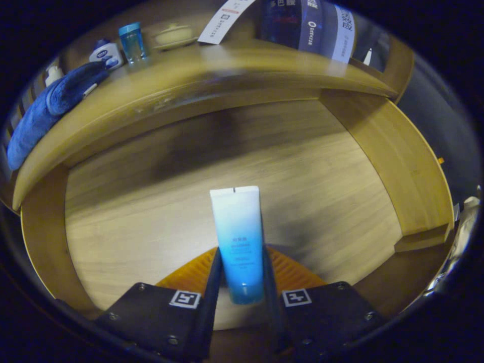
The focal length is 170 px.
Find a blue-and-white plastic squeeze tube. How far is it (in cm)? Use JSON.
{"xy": [236, 200], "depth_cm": 11.9}
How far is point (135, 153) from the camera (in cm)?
18.9
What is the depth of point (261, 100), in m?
0.21
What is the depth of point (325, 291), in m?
0.06
